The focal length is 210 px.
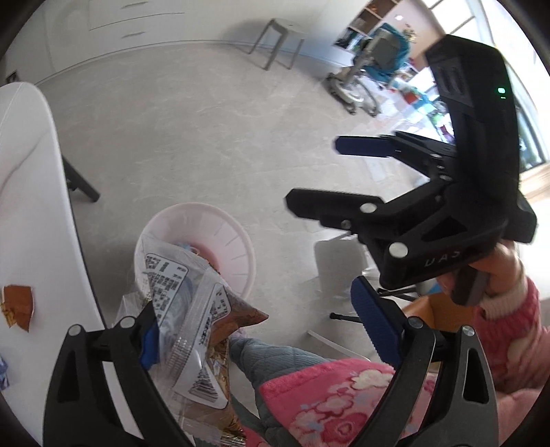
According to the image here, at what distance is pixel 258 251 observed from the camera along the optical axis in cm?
99.0

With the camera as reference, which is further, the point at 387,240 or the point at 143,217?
the point at 143,217

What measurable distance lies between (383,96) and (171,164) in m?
2.763

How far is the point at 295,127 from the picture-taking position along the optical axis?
1.320 meters

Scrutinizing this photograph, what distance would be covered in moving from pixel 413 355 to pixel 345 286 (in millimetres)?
1188

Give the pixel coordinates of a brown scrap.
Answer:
(17, 306)

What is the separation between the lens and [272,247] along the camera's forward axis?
3.357ft

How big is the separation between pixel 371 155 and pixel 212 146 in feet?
3.378

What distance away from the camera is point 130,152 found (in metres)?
0.861

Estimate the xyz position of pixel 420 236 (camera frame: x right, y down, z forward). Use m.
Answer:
(0.055, 0.005, 0.064)

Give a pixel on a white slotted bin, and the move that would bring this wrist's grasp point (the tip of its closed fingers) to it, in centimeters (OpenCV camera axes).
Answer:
[237,237], offset (-7.1, -0.5, 32.2)

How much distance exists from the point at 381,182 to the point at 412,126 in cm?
178.2

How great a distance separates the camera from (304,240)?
1.104 meters

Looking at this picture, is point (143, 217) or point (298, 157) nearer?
point (143, 217)

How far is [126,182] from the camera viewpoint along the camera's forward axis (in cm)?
82.2

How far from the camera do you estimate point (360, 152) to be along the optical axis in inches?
6.52

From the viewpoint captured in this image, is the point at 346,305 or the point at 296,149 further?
the point at 296,149

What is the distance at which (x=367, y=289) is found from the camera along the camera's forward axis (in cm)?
9.0

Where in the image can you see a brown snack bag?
(193, 330)

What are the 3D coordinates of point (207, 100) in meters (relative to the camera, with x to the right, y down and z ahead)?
(-0.399, -0.772, 1.118)
